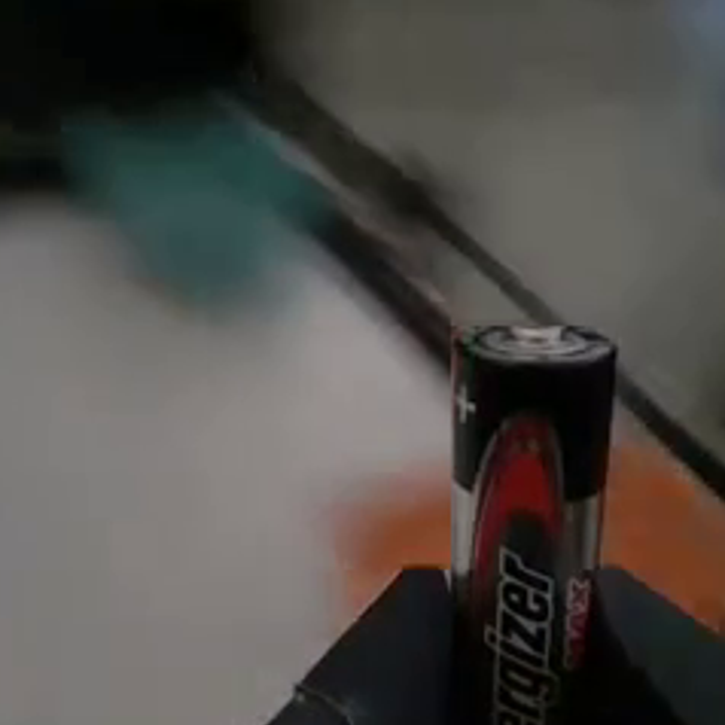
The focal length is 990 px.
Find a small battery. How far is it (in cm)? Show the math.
Pixel: (534, 373)
Edge pixels: (452, 577), (592, 579)
Size in pixels = sqrt((592 - 452)^2 + (579 - 577)^2) = 140 px
Real size: about 1.3 cm
Distance = focal length * real size / size in pixels = 990 * 1.3 / 140 = 9.2 cm
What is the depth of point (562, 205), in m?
2.426
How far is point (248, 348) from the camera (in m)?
0.529
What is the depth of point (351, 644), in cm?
8.4
